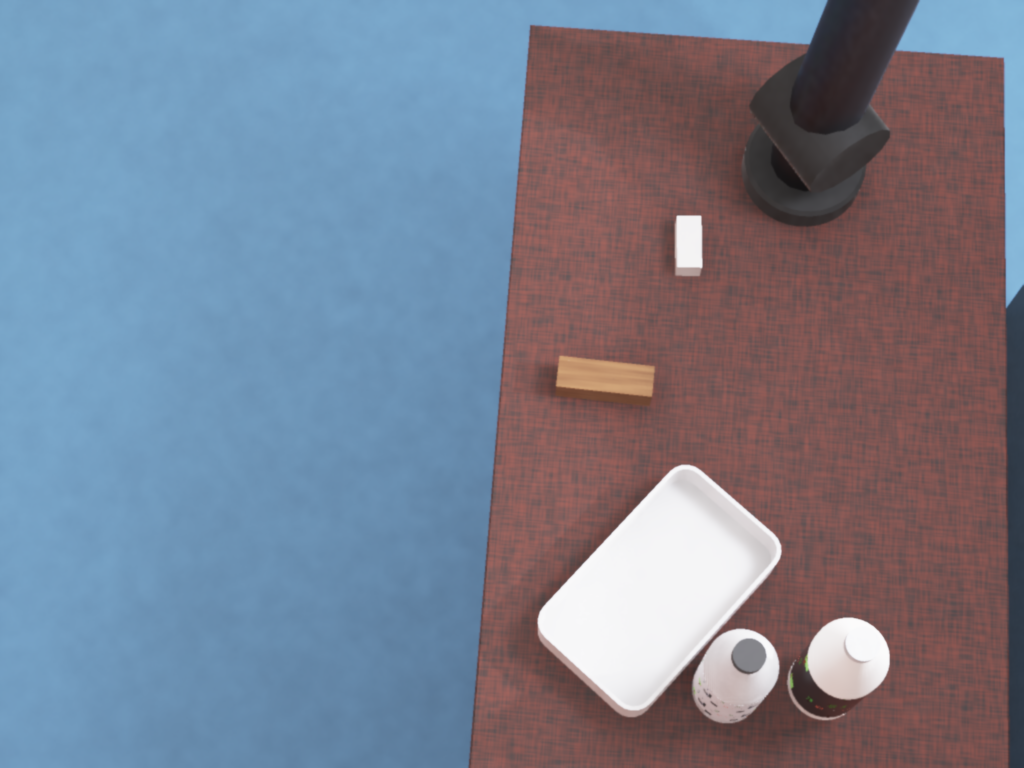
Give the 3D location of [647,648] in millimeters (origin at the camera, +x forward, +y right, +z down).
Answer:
(1814, 132, 258)

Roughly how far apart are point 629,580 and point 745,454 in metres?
0.18

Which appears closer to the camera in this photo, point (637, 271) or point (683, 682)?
point (683, 682)

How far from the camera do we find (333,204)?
282.4cm

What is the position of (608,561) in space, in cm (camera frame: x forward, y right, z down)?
(184.1, 9.5, 17.6)

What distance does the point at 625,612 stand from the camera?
5.987ft

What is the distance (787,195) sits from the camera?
193.1cm

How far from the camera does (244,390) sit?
273.0 centimetres

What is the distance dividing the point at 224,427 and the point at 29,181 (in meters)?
0.50

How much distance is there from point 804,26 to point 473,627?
108.2cm

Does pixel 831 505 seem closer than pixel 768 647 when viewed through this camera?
No

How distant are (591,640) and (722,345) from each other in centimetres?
33.7

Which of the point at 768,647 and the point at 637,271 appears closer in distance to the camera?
the point at 768,647

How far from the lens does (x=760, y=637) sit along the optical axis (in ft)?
5.53

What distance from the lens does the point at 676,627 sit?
1820 millimetres

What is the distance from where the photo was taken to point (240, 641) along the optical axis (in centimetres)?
261.3

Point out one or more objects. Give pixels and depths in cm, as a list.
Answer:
- bottle [838,669]: 163.6 cm

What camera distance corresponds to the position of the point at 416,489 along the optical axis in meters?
2.68
